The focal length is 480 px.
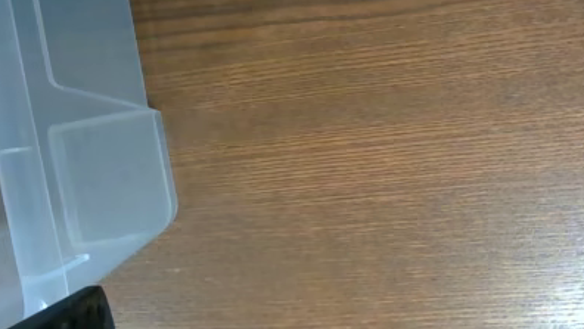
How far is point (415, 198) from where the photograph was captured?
271 millimetres

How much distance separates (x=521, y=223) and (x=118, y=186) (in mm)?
239

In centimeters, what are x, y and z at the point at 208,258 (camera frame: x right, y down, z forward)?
(-4.9, 5.7, 30.0)

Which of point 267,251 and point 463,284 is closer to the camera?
point 463,284

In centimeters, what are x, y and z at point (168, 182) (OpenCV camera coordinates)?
(-7.3, 1.0, 29.7)

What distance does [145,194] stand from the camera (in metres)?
0.301

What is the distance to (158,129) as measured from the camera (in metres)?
0.296

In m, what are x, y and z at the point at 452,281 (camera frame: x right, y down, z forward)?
(0.092, 0.067, 0.271)

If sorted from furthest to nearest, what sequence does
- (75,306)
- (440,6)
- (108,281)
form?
(108,281), (440,6), (75,306)

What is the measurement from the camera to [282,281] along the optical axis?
0.292m

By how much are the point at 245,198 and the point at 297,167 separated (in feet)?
0.120

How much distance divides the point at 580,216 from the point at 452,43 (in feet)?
0.395

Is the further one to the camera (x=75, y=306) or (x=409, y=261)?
(x=409, y=261)

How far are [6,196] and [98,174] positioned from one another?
0.472 feet

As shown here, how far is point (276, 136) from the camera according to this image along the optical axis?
284mm

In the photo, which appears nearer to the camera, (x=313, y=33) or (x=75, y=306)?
(x=75, y=306)

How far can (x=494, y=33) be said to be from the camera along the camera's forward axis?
0.829ft

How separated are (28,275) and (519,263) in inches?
9.28

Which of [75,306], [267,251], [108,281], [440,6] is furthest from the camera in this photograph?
[108,281]

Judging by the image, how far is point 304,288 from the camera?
29.0 cm

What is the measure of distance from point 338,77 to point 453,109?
0.068 meters

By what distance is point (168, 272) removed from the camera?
1.004 ft

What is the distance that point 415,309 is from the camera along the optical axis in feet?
0.909
